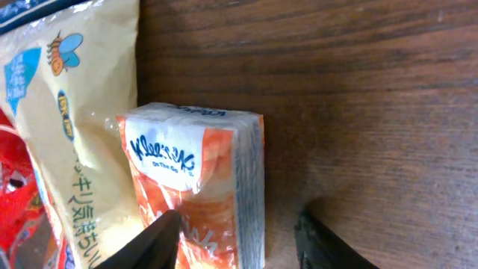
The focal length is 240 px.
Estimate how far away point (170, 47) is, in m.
0.101
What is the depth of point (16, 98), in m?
0.106
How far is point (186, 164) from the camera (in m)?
0.076
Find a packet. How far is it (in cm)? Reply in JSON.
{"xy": [193, 148], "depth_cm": 7.3}
